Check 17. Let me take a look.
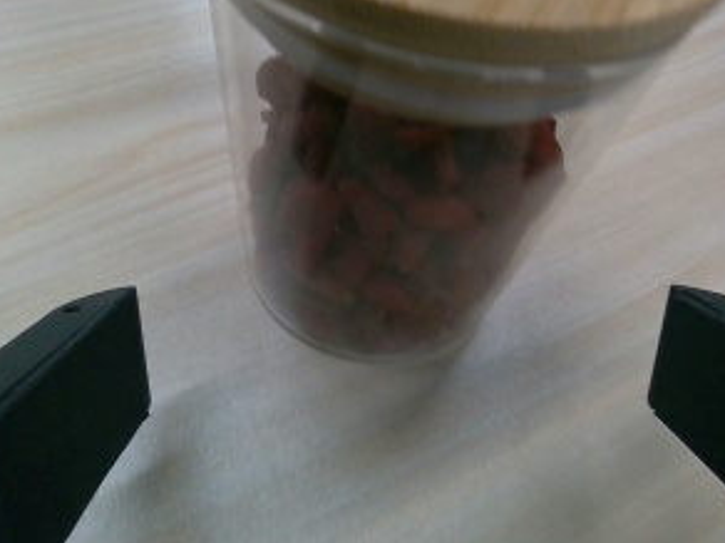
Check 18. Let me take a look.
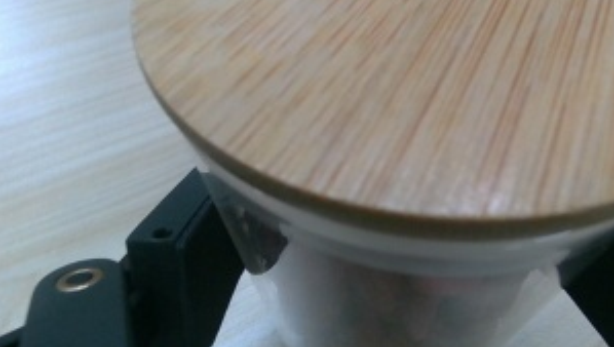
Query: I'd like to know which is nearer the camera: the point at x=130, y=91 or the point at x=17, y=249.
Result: The point at x=17, y=249.
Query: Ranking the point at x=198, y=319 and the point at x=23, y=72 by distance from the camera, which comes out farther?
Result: The point at x=23, y=72.
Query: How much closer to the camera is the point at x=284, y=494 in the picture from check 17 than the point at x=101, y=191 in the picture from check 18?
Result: 5.9 centimeters.
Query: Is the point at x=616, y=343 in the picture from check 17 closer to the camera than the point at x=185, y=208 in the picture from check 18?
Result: No.
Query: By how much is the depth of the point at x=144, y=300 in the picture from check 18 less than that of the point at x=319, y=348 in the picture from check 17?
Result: 8.2 centimeters.
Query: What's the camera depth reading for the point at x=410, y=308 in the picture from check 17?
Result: 13.3 centimeters.
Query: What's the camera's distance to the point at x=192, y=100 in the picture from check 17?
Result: 19.6 centimeters.
